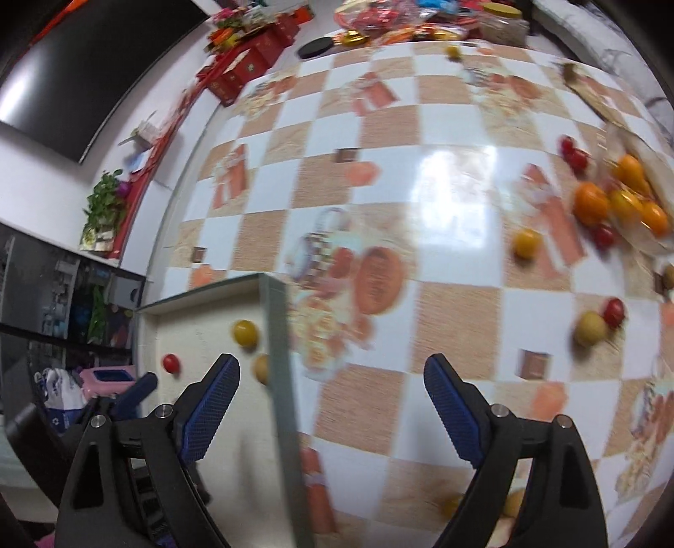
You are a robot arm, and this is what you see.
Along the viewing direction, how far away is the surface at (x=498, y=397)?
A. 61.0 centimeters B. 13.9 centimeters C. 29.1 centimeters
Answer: B.
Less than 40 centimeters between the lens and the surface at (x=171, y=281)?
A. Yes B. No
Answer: A.
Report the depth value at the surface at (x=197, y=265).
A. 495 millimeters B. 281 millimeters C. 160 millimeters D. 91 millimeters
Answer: B.
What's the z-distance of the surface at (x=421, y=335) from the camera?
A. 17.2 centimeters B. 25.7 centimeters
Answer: A.
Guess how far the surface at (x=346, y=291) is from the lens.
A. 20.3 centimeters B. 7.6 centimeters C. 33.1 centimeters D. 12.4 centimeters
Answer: A.
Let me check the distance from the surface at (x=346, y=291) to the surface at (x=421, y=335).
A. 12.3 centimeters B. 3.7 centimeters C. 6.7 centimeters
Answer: C.
